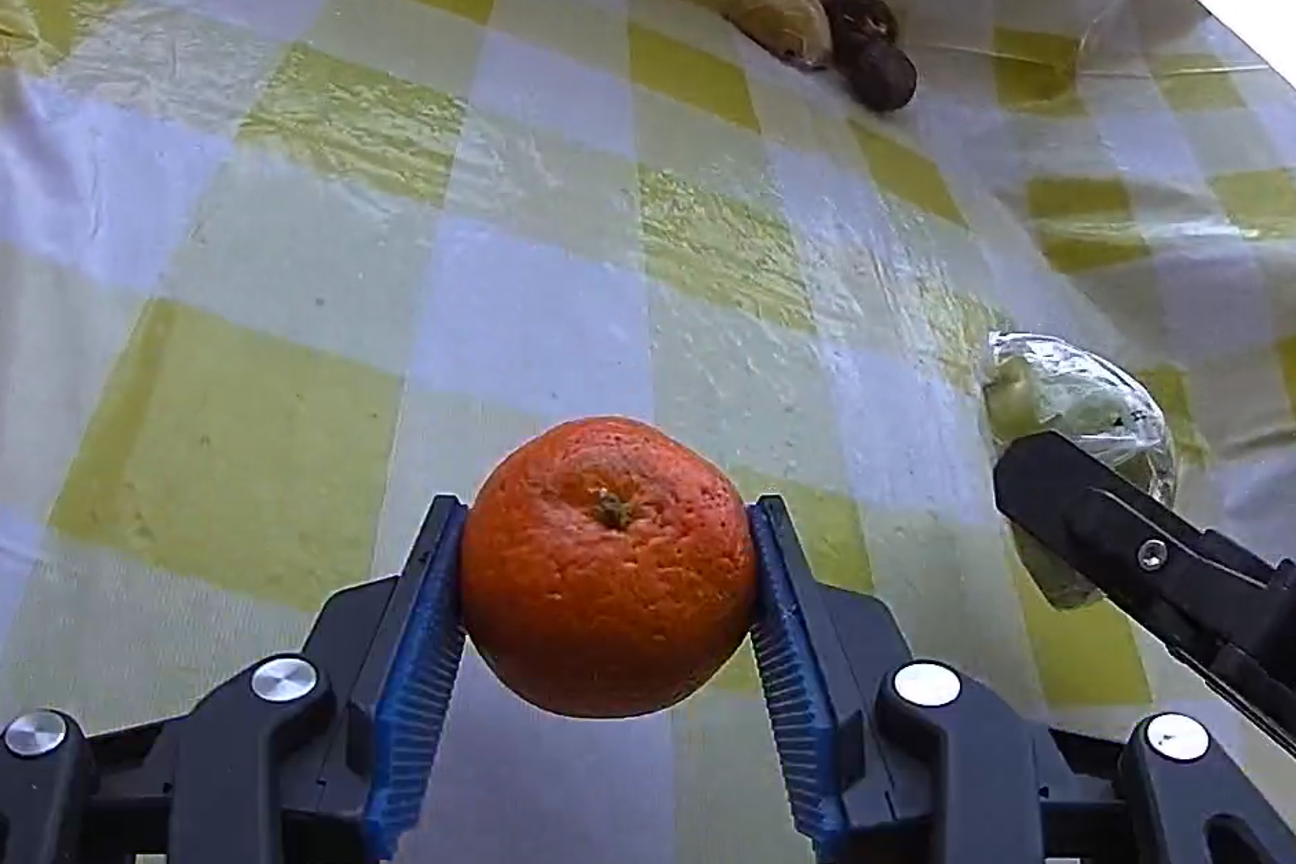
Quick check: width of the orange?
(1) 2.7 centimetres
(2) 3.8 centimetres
(2)
